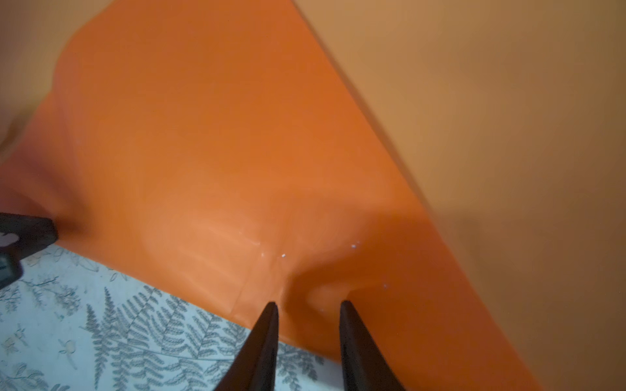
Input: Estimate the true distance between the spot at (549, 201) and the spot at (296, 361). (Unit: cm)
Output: A string stretched from the spot at (549, 201) to the spot at (296, 361) would measure 11.9 centimetres.
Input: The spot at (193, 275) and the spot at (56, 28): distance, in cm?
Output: Going straight from the spot at (193, 275) to the spot at (56, 28) covers 17.0 centimetres.
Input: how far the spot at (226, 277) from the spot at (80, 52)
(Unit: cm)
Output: The distance of the spot at (226, 277) from the spot at (80, 52) is about 15.5 centimetres.
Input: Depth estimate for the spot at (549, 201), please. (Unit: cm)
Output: Seen from the camera, the spot at (549, 201) lies at a depth of 7.8 centimetres.
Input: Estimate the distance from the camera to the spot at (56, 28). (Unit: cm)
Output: Looking through the camera, the spot at (56, 28) is about 13.8 centimetres away.
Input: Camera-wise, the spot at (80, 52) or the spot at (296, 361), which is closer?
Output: Looking at the spot at (80, 52) and the spot at (296, 361), what sits nearer the lens is the spot at (296, 361).
